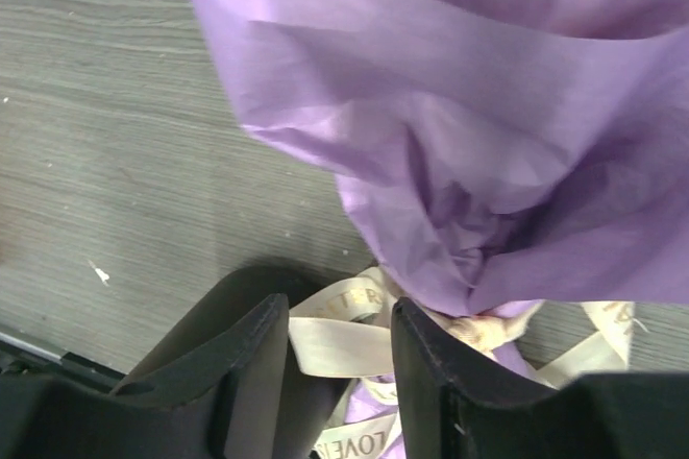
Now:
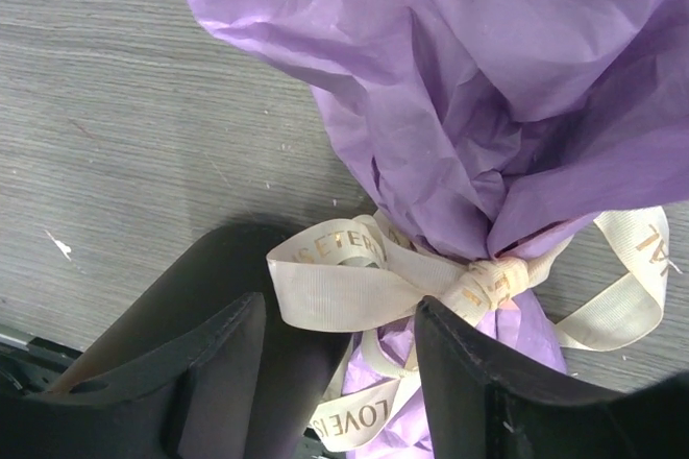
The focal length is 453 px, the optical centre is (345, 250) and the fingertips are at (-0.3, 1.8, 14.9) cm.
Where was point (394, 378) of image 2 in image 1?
[391, 412]
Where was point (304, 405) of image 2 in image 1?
[311, 429]
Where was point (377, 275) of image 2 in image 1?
[378, 331]
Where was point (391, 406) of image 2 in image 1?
[387, 437]
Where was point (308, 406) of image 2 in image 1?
[313, 430]
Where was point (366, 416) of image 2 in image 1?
[365, 444]
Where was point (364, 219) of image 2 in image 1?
[371, 272]
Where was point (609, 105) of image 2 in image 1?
[572, 196]
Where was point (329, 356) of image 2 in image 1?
[333, 389]
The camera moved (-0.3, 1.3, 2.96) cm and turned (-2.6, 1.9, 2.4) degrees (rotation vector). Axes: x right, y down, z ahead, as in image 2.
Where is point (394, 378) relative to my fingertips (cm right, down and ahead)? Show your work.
Same point in image 1: (391, 412)
Lens distortion: small
Without the rotation = (391, 412) rotated by (2.6, -1.9, -2.4) degrees = (381, 387)
Disparity in x = 381 − 394 = -13 px
Pixels from centre = 381 − 345 = 36 px
Depth = (focal length × move right − pixels from centre × move ahead) ÷ disparity = (453 × (-0.3) − 36 × 2.96) ÷ (-13) = (-135.9 − 106.56) ÷ (-13) = -242.46 ÷ (-13) = 18.7 cm
Right of the camera = (x − centre x) × depth ÷ focal length = (394 − 345) × 18.7 ÷ 453 = 2.0 cm
Down from the camera = (y − centre y) × depth ÷ focal length = (378 − 250) × 18.7 ÷ 453 = 5.3 cm
From the fingertips = (right, down, depth) − fingertips = (2.0, 5.3, 18.7) − (-0.3, 1.8, 14.9) = (2.3, 3.5, 3.8) cm
Between the fingers? no
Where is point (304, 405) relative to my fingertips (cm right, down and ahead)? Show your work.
Same point in image 1: (311, 429)
Lens distortion: small
Without the rotation = (311, 429) rotated by (2.6, -1.9, -2.4) degrees = (304, 408)
Disparity in y = 408 − 405 = 3 px, too small to triangulate
Depth ≈ 18.5 cm
Right of the camera = (x − centre x) × depth ÷ focal length = (304 − 345) × 18.5 ÷ 453 = -1.7 cm
Down from the camera = (y − centre y) × depth ÷ focal length = (405 − 250) × 18.5 ÷ 453 = 6.3 cm
From the fingertips = (right, down, depth) − fingertips = (-1.7, 6.3, 18.5) − (-0.3, 1.8, 14.9) = (-1.4, 4.5, 3.6) cm
Between the fingers? no
